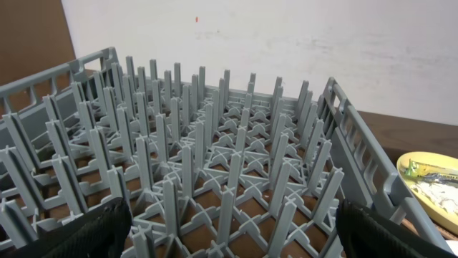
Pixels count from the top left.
> up or down, end-effector frame, gripper line to the yellow plate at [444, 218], how far
164 millimeters down.
> What forward distance along the gripper's pointing direction separates the fingertips from the yellow plate?
149 millimeters.
> The yellow plate sits on which side of the fingers, left or right?
Right.
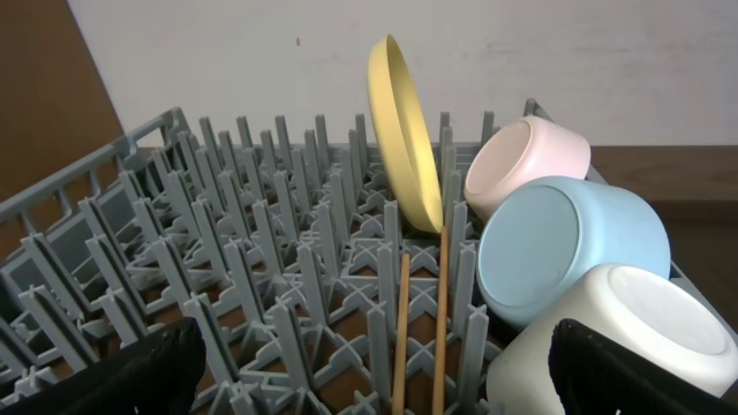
> up or down, end-effector frame, gripper line to the yellow plate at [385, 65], how far
46 millimeters up.
> What forward distance along the gripper's pointing direction separates the fingertips from the yellow plate?
221 millimeters.
> The yellow plate sits on which side of the fingers, left or right?
Right.
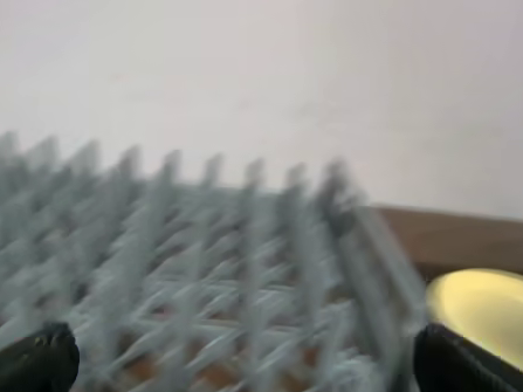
> What forward distance along the gripper's pointing direction separates the fingertips from the yellow plate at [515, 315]?
249 millimeters.
> The yellow plate sits on which side of the fingers, left or right?
Right.
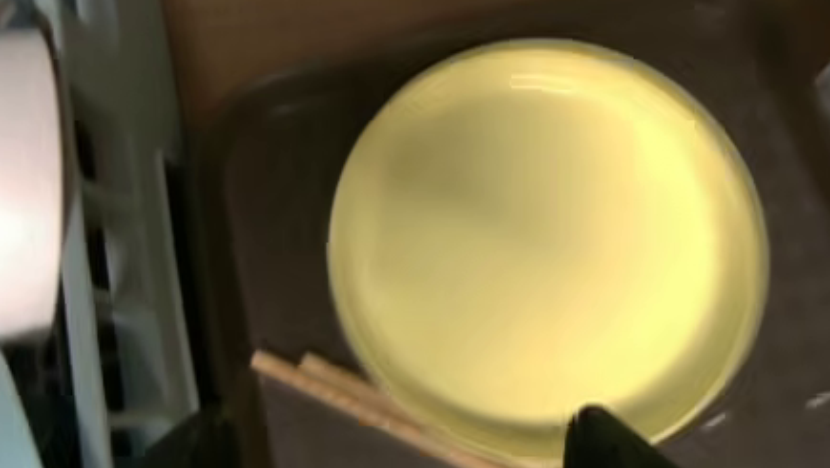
> What forward distance along the gripper's pointing direction separates the fingertips from the yellow plate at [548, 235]?
184 millimeters.
> The yellow plate sits on which side of the fingers, left or right?
Right.
